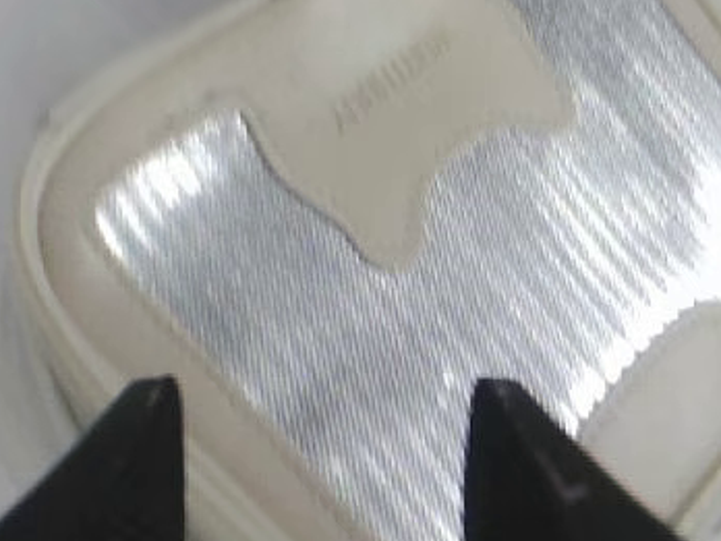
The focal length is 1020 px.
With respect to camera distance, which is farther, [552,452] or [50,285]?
[50,285]

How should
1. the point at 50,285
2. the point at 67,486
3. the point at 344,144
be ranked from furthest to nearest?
the point at 344,144
the point at 50,285
the point at 67,486

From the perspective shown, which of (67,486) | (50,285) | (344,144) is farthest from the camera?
(344,144)

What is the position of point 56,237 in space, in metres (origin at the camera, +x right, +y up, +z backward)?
(-0.056, 0.006, -0.185)

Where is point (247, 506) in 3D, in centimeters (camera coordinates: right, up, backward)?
(-2.0, -4.1, -18.1)

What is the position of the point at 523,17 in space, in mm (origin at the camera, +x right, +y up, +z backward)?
(39, 61, -245)

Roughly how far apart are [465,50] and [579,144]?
3.4 cm

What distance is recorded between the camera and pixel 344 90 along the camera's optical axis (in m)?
0.220

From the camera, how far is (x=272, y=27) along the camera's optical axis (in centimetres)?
21.4

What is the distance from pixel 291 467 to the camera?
0.618 feet

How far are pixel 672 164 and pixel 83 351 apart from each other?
0.475 ft

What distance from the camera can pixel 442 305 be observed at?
21.4 cm

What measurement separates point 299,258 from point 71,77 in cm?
18.7

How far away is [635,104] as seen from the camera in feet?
0.814

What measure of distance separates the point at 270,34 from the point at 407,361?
0.074 meters

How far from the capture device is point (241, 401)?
18.9 cm

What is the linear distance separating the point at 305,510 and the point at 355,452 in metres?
0.015

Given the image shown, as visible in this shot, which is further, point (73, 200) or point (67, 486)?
point (73, 200)

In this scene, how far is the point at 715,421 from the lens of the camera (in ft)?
0.751

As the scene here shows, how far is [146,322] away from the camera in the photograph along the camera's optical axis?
0.187 meters

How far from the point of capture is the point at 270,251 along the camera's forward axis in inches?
7.99

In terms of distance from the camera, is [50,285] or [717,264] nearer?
[50,285]
